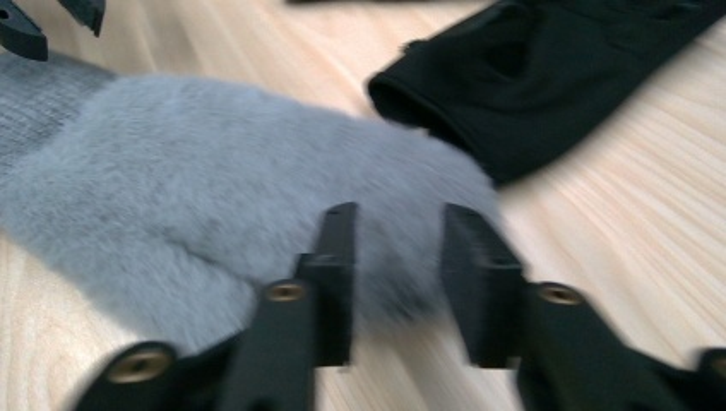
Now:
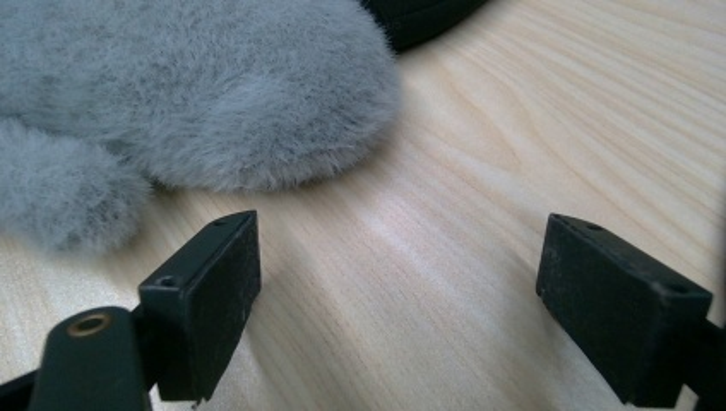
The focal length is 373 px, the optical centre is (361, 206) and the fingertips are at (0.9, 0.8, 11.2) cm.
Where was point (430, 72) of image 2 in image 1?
[528, 210]
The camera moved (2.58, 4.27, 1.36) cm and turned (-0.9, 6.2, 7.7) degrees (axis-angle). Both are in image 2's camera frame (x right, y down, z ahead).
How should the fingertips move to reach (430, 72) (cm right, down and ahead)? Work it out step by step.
Match in image 1: (528, 210)
Lens distortion: small
Corrected for the turn = (528, 210) rotated by (0.9, -6.2, -7.7) degrees = (480, 185)
Parallax in y = 185 - 72 = 113 px
Pixels from centre = 185 - 206 = -21 px
Depth = (focal length · move down - pixels from centre · move ahead) / parallax = (373 · 4.27 - (-21) · 1.36) / 113 = (1592.71 - (-28.56)) / 113 = 1621.27 / 113 = 14.3 cm
Right of the camera = (x - centre x) · depth / focal length = (430 - 361) · 14.3 / 373 = 2.6 cm
Down from the camera = (y - centre y) · depth / focal length = (72 - 206) · 14.3 / 373 = -5.1 cm
From the fingertips = (right, down, depth) - fingertips = (2.6, -5.1, 14.3) - (0.9, 0.8, 11.2) = (1.7, -5.9, 3.1) cm
Between the fingers? no
